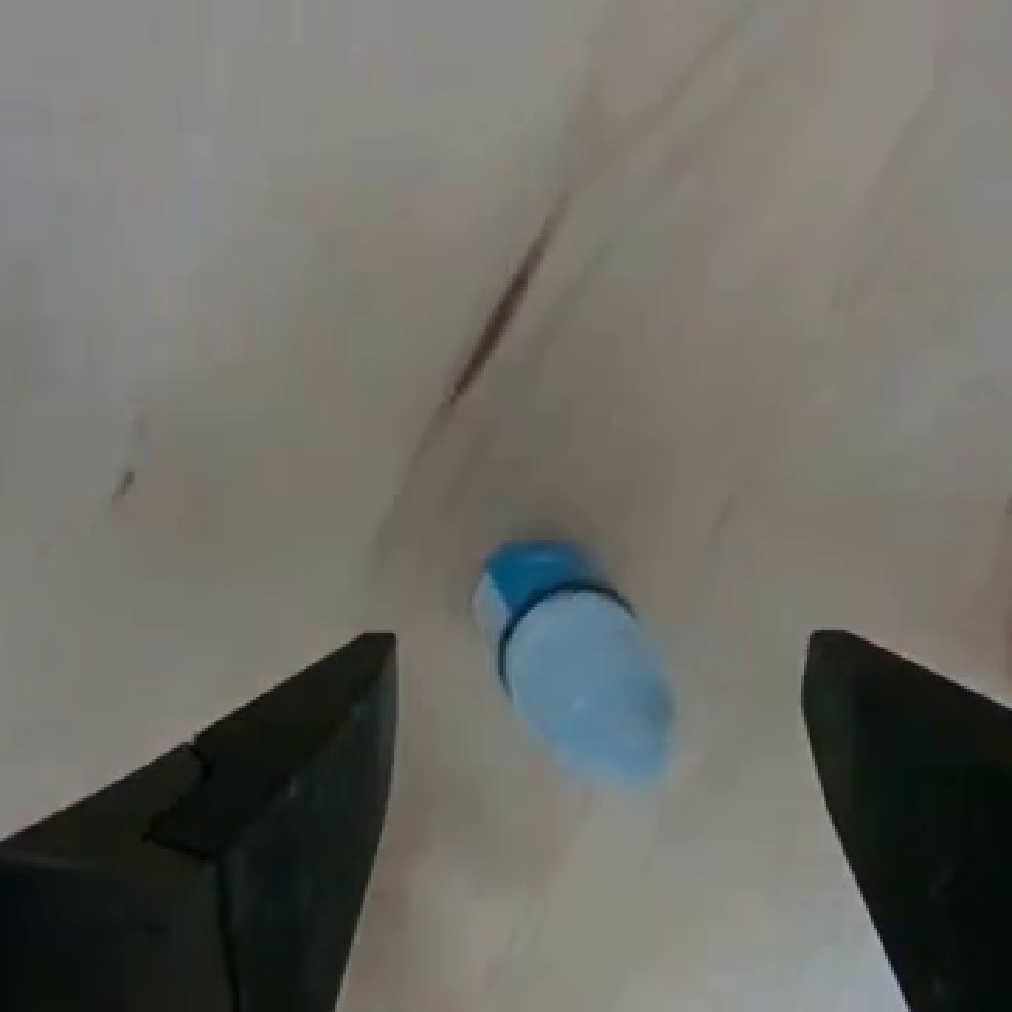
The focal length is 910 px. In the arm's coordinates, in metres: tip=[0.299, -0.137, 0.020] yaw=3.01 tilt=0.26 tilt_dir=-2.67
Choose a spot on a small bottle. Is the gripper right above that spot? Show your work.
Small bottle: at (574, 656)
Where the gripper would land: (575, 675)
Error right in the image ≈ -0.001 m
Error up in the image ≈ 0.004 m
Image right, in the arm's axes = (cos(yaw), sin(yaw)) = (cos(3.01), sin(3.01)) = (-0.991, 0.131)
Image up, in the arm's axes = (-sin(yaw), cos(yaw)) = (-0.131, -0.991)
Move = error right × image right + error up × image up = -0.001 × (-0.991, 0.131) + 0.004 × (-0.131, -0.991) = (0.000, -0.004) m
Goal = tip + move = (0.299, -0.137) + (0.000, -0.004) = (0.299, -0.141) m
Length of the move = √(0.000² + (-0.004)²) = 0.004 m
Lined up (within 0.02 m)? 0.004 < 0.02, so yes
